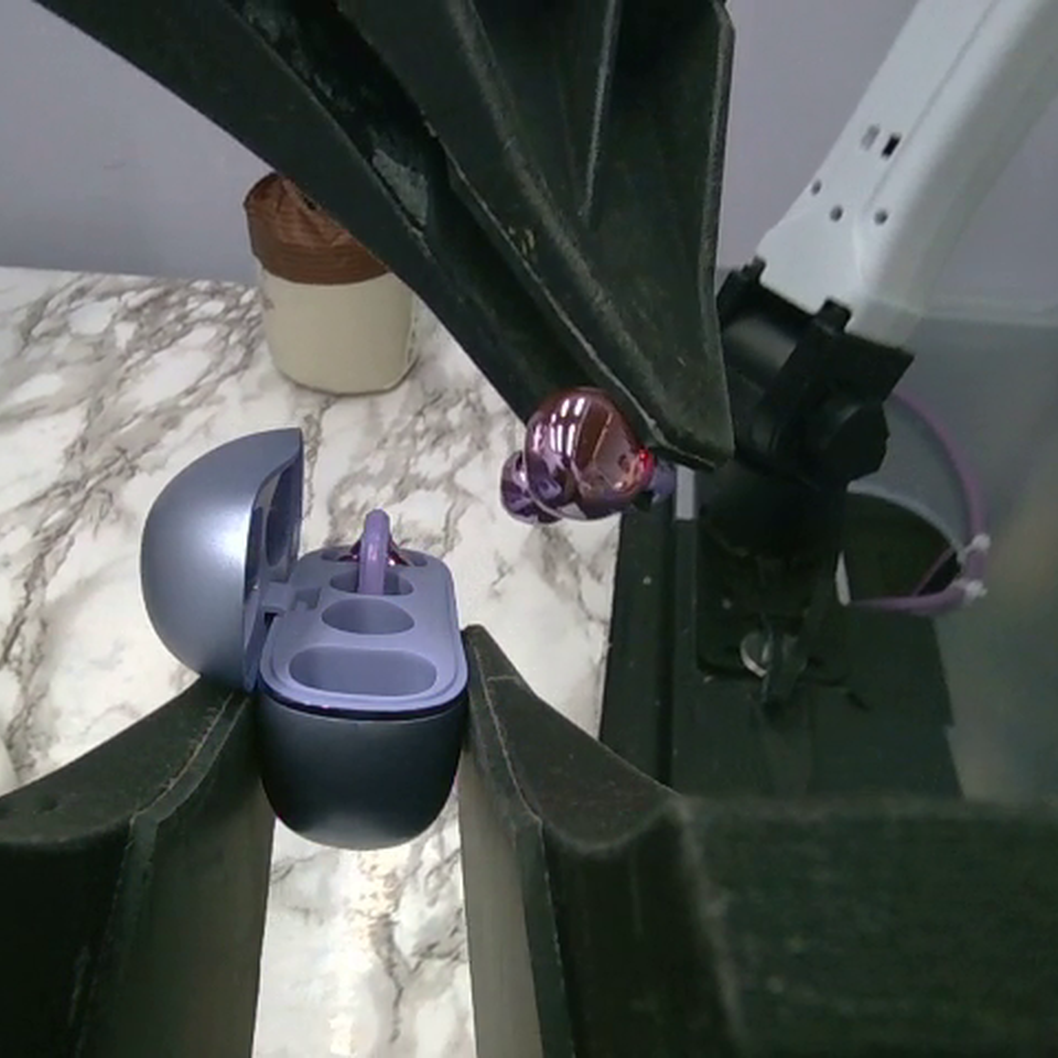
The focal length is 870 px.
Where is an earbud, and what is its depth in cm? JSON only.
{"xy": [580, 468], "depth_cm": 11.5}
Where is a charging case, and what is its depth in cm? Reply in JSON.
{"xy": [353, 677], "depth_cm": 11.1}
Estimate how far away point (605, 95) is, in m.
0.122
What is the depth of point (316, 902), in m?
0.348
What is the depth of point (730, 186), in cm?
64.3
